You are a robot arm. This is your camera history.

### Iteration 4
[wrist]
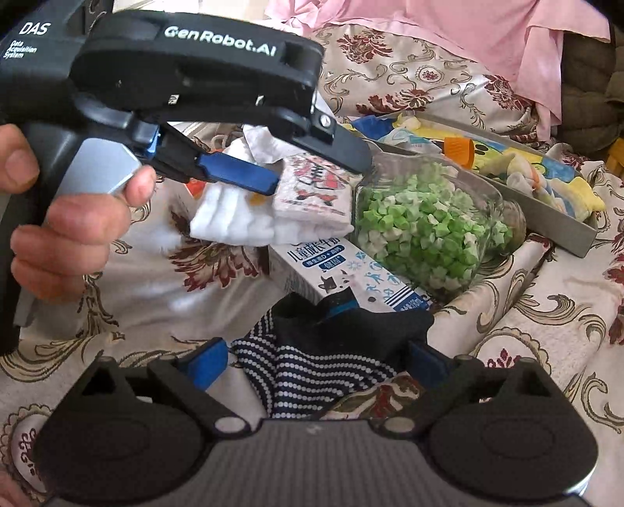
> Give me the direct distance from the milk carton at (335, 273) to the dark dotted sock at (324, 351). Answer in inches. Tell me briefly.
Looks like 2.2 inches.
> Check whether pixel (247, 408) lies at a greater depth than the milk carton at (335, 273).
No.

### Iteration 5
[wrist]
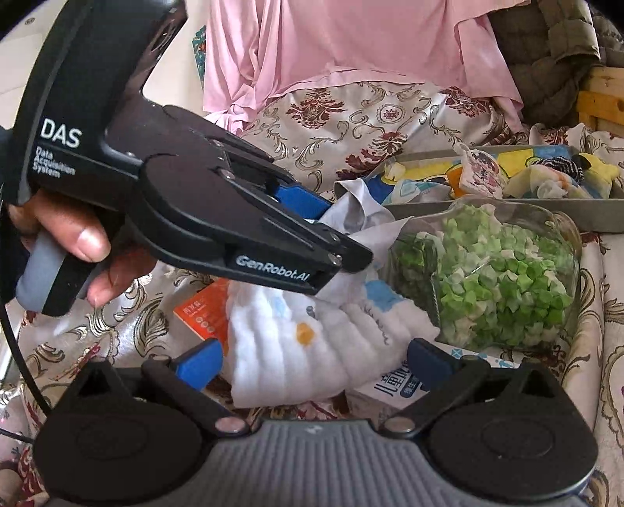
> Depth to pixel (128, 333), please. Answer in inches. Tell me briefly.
About 8.6 inches from the camera.
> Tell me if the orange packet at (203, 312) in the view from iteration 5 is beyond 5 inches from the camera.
Yes.
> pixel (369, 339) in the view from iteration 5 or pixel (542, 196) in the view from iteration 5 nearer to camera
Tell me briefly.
Pixel (369, 339) in the view from iteration 5.
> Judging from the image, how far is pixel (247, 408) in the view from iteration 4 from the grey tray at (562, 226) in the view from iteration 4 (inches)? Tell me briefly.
My estimate is 12.6 inches.
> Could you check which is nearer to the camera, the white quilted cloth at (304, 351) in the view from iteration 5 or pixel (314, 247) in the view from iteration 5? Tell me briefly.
Pixel (314, 247) in the view from iteration 5, by the look of it.
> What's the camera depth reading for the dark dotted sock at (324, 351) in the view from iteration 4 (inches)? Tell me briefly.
That's 6.1 inches.
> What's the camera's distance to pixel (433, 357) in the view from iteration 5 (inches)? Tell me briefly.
The depth is 4.0 inches.
